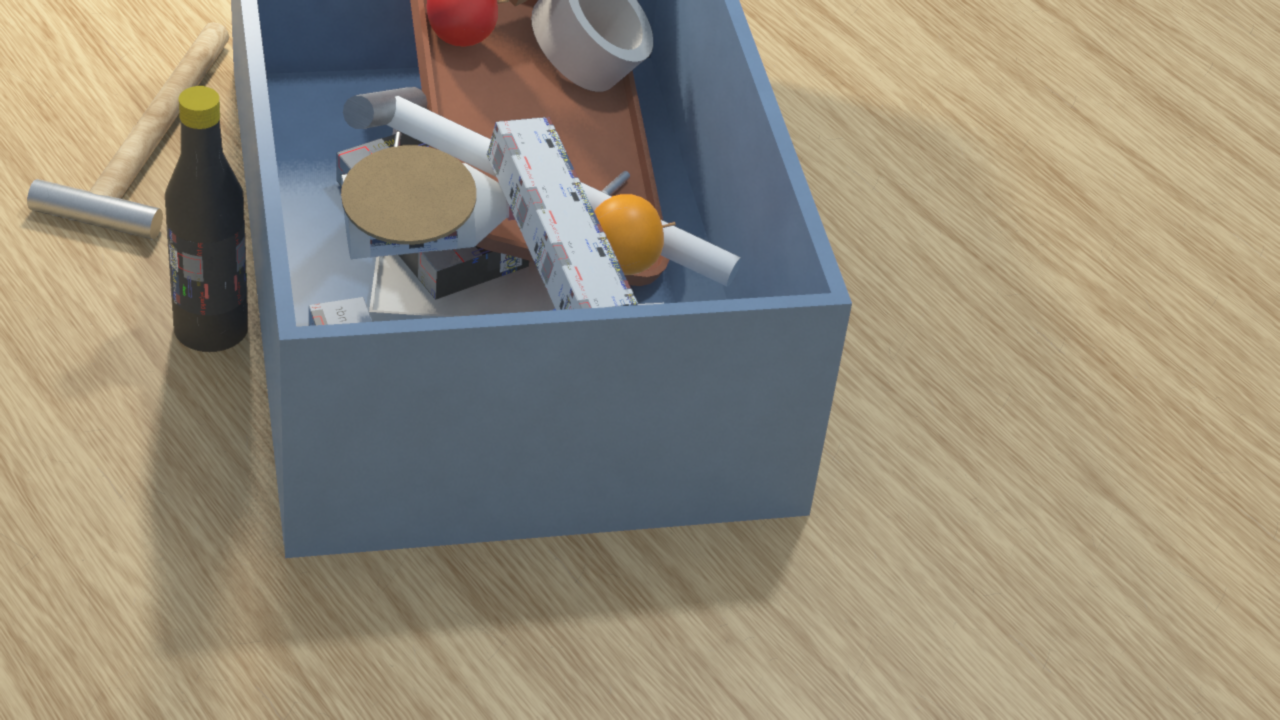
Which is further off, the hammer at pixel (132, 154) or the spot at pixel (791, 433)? the hammer at pixel (132, 154)
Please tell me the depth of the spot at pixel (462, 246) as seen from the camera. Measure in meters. 1.83 m
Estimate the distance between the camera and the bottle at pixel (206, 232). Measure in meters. 1.79 m
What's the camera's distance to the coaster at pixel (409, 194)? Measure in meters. 1.79 m
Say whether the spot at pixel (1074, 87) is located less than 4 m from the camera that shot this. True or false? true
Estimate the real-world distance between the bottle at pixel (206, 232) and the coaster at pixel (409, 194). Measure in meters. 0.16 m
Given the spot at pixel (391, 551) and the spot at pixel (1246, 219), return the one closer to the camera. the spot at pixel (391, 551)
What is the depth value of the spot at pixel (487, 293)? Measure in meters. 1.94 m
